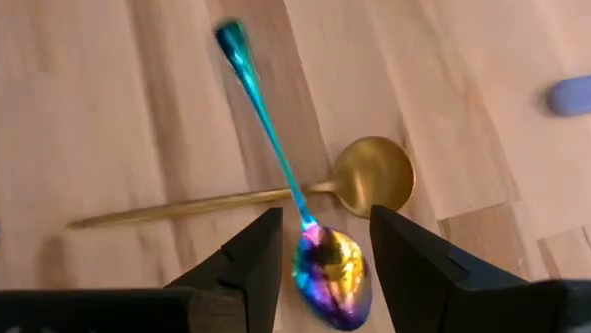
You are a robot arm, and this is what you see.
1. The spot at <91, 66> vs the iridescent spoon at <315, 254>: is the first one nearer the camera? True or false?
False
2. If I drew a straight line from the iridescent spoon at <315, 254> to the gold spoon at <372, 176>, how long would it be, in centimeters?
Roughly 4.5 centimeters
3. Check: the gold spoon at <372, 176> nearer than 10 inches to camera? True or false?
True
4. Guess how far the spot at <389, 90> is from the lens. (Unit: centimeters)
Roughly 17.3 centimeters
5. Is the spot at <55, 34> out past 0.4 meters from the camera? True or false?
False
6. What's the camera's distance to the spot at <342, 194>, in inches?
Roughly 6.3 inches
